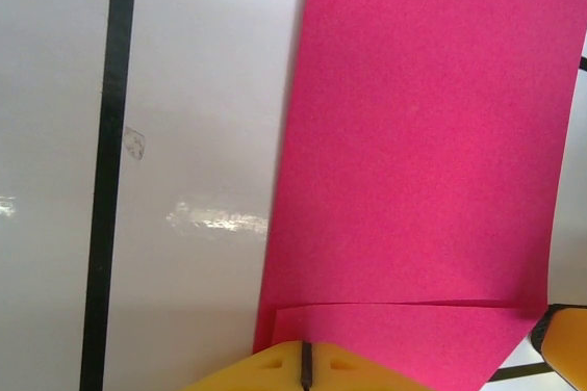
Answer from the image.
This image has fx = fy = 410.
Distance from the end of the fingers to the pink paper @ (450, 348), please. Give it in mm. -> 46 millimetres.
